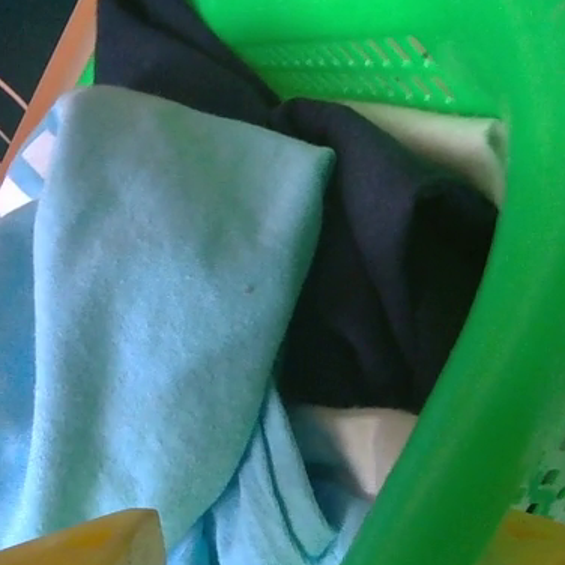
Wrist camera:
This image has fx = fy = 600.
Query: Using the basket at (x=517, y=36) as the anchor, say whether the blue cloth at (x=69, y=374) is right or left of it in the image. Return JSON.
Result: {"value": "left"}
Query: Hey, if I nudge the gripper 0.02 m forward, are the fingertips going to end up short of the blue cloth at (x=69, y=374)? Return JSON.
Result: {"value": true}
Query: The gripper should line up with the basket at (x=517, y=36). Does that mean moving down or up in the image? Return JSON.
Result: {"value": "up"}
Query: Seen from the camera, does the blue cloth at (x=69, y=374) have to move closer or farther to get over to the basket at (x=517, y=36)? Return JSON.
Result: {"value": "closer"}
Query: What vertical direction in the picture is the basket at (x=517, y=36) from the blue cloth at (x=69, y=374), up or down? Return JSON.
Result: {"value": "up"}
